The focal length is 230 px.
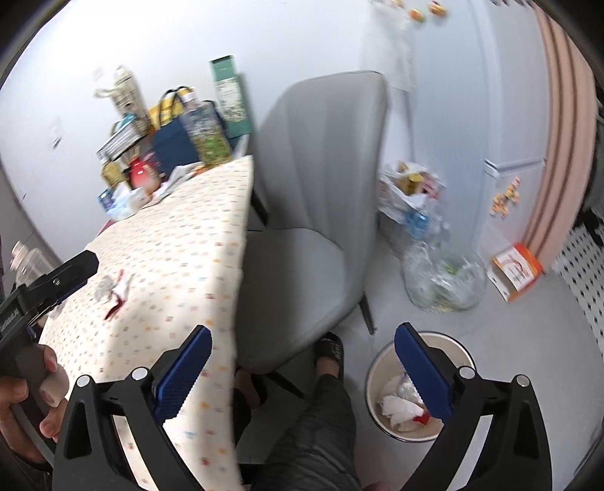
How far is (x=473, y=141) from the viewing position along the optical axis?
1.807ft

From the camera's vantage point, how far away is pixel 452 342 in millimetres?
397

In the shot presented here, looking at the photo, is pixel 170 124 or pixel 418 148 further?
pixel 418 148

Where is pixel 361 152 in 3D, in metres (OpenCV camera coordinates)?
(0.097, -0.174, 0.343)

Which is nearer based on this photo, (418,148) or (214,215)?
(214,215)

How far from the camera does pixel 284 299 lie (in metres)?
0.582

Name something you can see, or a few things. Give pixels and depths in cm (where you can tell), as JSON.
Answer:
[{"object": "orange box", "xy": [515, 270]}, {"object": "full trash bag", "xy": [409, 189]}, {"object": "clear plastic bag", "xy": [444, 277]}, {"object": "leg", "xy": [324, 423], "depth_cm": 33.5}]

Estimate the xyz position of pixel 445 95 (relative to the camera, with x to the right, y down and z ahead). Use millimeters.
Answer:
(516, -589, 557)

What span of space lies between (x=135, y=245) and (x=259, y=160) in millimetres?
458

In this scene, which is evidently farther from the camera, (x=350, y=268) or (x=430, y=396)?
(x=350, y=268)

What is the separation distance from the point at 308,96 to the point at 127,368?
2.240 feet

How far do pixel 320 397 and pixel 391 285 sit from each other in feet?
2.223

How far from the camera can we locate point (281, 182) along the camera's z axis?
695mm

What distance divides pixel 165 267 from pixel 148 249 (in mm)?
105

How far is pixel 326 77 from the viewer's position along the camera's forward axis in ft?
1.532

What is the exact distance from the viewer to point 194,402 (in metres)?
0.158

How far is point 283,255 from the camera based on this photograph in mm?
695

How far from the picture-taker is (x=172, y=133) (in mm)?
541
